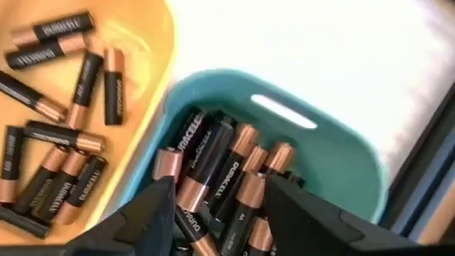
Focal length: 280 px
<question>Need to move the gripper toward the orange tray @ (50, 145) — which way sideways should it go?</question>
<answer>Left</answer>
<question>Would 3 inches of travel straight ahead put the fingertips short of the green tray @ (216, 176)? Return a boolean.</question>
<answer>False</answer>
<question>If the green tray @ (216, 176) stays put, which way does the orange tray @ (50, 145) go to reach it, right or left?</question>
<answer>Right</answer>
